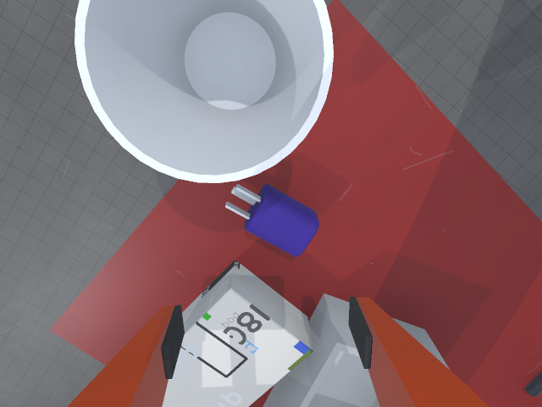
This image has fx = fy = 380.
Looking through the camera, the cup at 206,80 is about 8.5 in away.
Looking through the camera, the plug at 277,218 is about 8.5 in away.
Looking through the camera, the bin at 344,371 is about 11.4 in away.
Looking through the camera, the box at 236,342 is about 9.3 in away.
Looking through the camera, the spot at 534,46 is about 8.5 in away.
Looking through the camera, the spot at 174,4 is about 6.5 in away.
